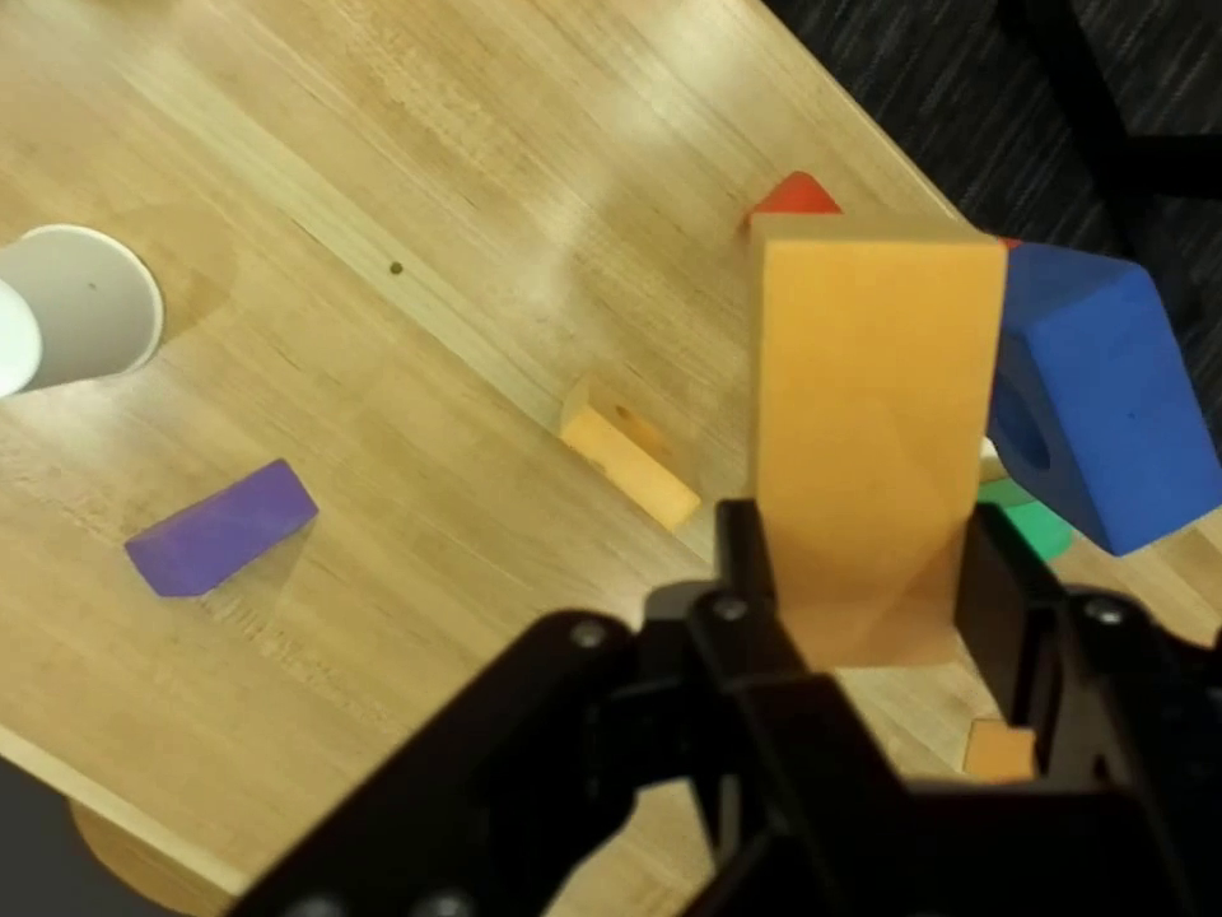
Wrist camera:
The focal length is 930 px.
After rotating the image 180 degrees, would the white cup be shown lower than the purple block located at x=222, y=529? Answer: Yes.
Suppose the orange block located at x=877, y=433 and the white cup traded spots. Would the orange block located at x=877, y=433 then be nearer the camera than the white cup? Answer: No.
After the wrist spins the camera half a turn around its viewing axis, where would the white cup be relative to the purple block located at x=222, y=529: left or right? Answer: Right.
Suppose a toss meant for the purple block located at x=222, y=529 hit the white cup instead. Did it go wide to the left or right of the target, as seen by the camera? Answer: Left.
If both were identical tools, which would look larger to this wrist camera, the white cup or the orange block located at x=877, y=433? Answer: The orange block.
